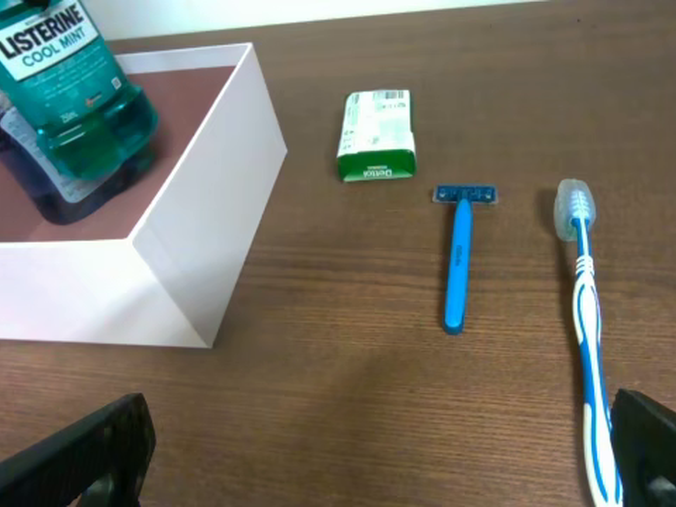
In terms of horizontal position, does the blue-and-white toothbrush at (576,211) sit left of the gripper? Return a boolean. False
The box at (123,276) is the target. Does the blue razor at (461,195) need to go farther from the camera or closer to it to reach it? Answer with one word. Closer
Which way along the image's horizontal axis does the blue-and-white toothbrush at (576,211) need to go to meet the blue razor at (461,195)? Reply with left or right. Left
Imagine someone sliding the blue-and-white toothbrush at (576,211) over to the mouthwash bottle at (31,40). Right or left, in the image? Left
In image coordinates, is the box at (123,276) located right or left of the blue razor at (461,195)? Left
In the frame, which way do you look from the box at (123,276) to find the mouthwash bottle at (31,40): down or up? Up
